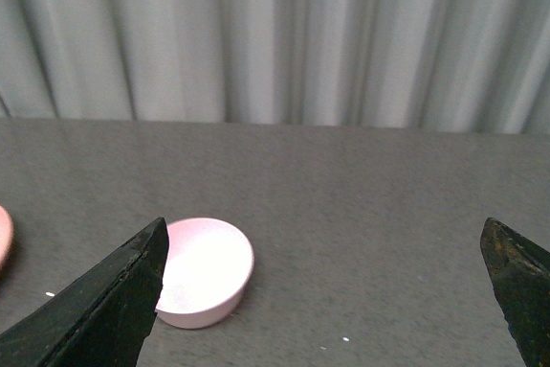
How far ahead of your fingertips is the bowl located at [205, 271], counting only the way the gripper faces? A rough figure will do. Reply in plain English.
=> 22cm along the approach axis.
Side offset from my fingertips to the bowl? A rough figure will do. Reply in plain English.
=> 10cm left, more or less.
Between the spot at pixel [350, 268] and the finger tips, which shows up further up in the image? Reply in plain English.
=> In the image, the finger tips appear further up.
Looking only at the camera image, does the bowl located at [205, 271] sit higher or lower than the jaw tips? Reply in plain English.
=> The bowl located at [205, 271] is lower in the camera image.
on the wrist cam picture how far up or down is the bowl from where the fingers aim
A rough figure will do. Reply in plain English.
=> Looks like 27cm down.
